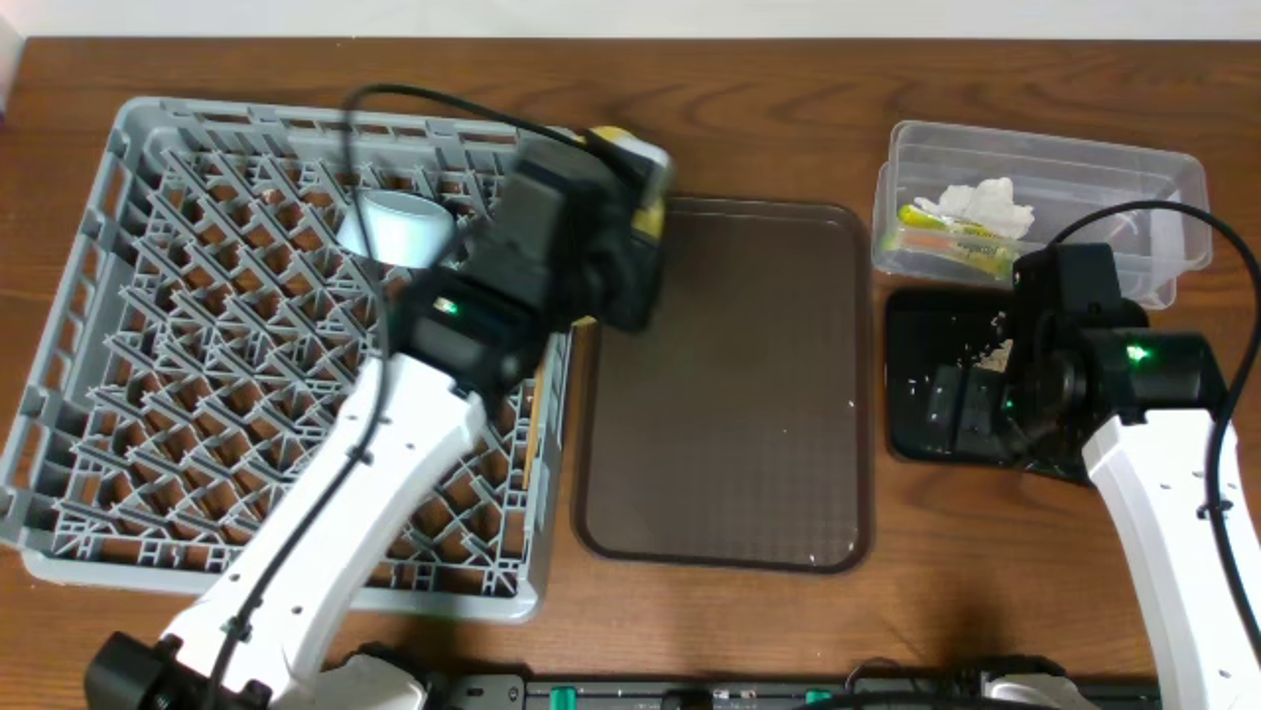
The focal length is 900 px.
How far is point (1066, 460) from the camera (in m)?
0.663
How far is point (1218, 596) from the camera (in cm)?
43.0
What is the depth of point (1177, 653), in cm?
43.9
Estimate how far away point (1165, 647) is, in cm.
45.1
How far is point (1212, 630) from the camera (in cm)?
42.3
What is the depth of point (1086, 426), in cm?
50.7
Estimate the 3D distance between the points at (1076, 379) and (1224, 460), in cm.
8.1
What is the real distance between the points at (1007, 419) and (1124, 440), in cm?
16.7
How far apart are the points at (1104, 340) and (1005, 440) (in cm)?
17.2
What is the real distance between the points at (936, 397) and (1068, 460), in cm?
10.3
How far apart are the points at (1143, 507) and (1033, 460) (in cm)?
20.0
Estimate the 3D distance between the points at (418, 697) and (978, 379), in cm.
48.4
